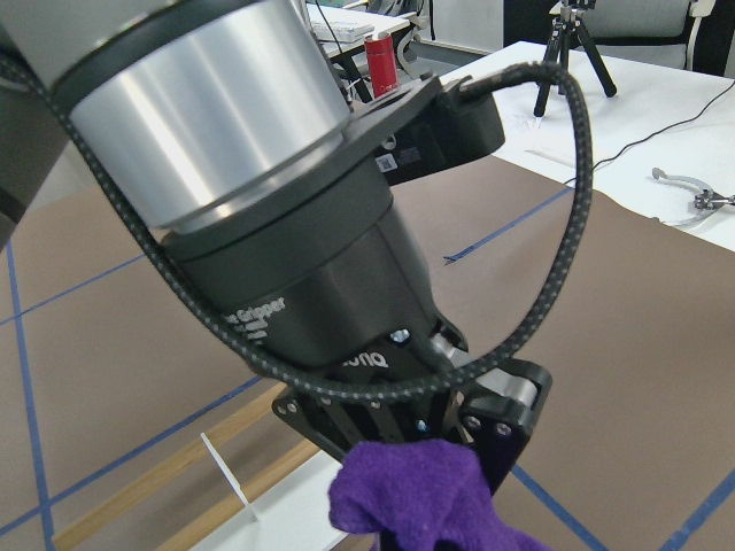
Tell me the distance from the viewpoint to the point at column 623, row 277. 651 millimetres
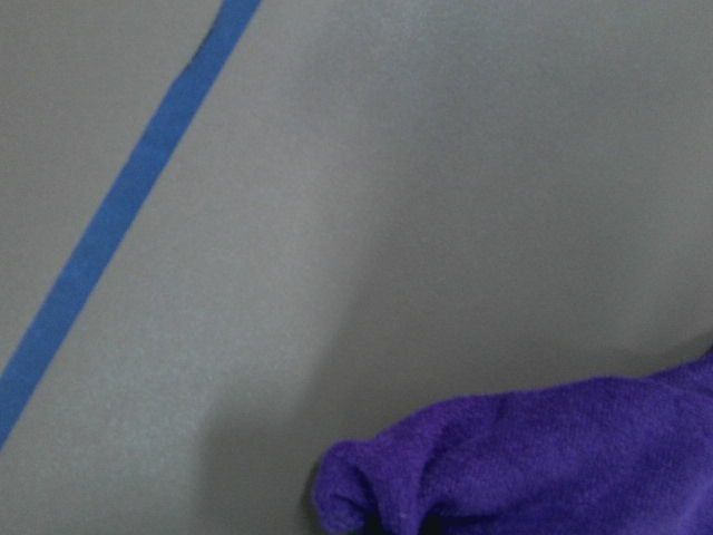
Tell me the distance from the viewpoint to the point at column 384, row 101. 160 millimetres
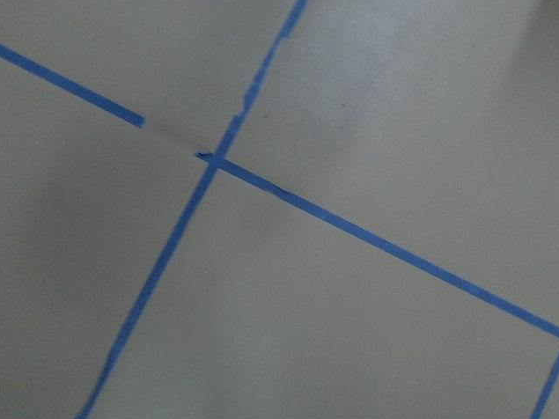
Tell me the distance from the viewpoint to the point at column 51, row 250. 353 millimetres
